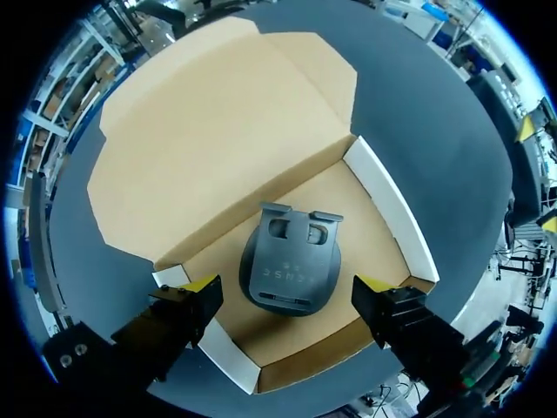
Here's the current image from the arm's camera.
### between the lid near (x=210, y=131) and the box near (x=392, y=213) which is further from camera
The box.

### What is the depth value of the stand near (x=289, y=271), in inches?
5.5 in.

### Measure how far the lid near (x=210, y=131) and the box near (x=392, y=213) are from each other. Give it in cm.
16.7 cm.

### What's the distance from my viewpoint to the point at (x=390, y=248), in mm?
157 mm.

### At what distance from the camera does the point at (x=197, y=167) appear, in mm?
120 mm.

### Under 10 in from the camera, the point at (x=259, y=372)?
Yes.

